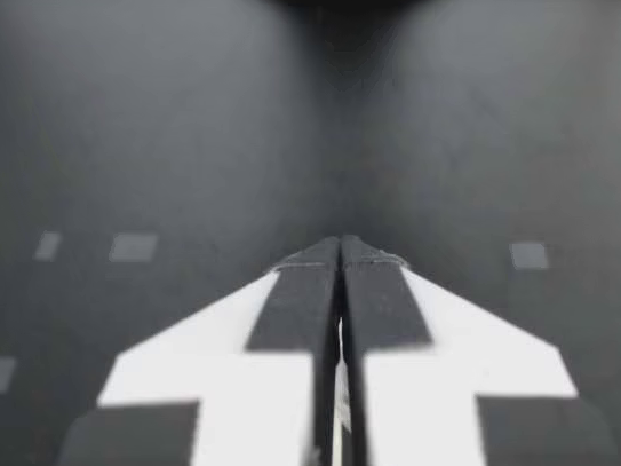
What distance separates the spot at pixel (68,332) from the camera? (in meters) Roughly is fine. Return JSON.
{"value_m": 0.37}

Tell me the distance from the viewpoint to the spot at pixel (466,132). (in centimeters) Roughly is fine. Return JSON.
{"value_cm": 46}

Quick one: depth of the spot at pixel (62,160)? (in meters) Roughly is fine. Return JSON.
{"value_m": 0.45}

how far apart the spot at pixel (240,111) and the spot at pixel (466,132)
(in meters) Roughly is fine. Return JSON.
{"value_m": 0.15}

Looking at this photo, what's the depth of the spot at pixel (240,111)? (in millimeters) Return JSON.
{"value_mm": 475}

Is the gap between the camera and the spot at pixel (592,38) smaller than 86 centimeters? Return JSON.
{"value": true}

